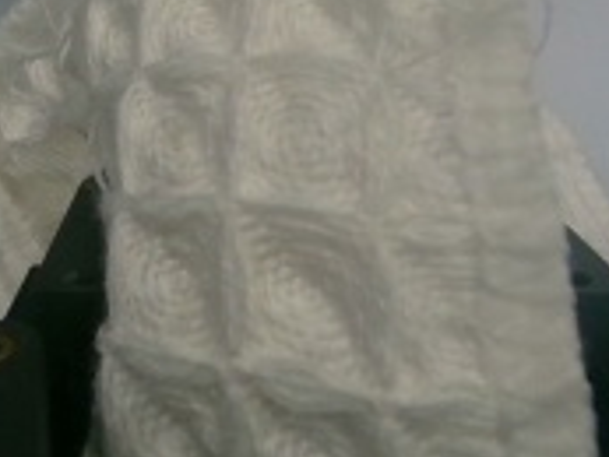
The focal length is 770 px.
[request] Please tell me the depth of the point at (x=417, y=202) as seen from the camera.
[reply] ~7.5 cm
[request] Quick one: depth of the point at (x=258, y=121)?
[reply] ~7.8 cm
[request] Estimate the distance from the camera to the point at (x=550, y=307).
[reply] ~7.2 cm
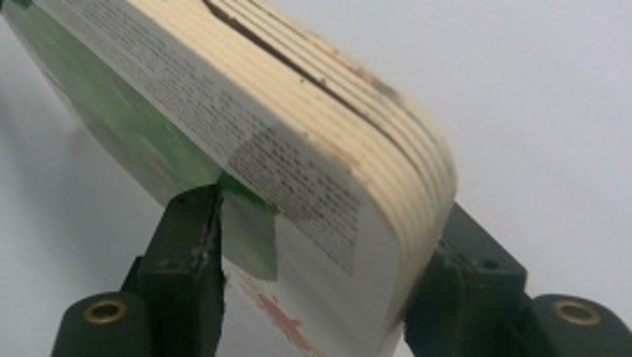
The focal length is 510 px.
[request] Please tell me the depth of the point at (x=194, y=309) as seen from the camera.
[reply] ~7.3 cm
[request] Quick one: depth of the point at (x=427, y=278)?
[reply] ~8.5 cm
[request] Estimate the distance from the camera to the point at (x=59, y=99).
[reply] ~24.7 cm
